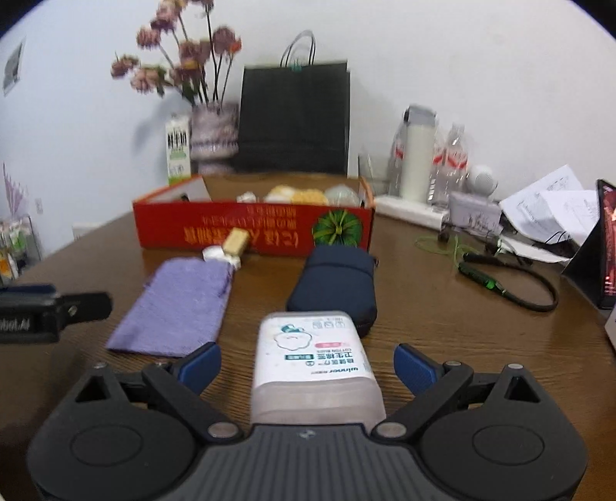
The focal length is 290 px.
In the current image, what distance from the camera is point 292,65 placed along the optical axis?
1.698ft

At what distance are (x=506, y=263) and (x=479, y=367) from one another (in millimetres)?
243

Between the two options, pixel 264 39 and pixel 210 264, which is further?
pixel 264 39

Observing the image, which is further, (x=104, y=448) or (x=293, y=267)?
(x=293, y=267)

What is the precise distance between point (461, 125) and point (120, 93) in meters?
1.099

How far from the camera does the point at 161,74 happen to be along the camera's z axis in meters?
0.502

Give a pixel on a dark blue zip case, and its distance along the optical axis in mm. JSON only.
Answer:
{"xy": [335, 281], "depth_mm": 247}

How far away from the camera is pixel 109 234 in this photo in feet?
1.449

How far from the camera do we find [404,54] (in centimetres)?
52.1

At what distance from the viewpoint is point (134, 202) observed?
34.0 cm

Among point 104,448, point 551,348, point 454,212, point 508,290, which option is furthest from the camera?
point 454,212

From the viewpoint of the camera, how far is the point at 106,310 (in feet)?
0.521

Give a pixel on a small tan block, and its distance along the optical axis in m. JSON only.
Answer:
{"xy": [236, 241], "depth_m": 0.325}

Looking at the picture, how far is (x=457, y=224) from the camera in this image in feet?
1.603

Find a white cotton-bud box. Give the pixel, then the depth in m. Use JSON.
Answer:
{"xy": [314, 362], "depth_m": 0.128}

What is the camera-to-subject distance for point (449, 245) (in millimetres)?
421

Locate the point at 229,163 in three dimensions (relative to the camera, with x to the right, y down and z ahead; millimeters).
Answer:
(-202, -290, 665)

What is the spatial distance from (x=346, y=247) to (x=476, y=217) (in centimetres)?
32.8

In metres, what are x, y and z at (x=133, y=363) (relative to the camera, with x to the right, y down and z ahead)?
(-0.137, 0.066, 0.184)

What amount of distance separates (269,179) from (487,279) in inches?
16.44
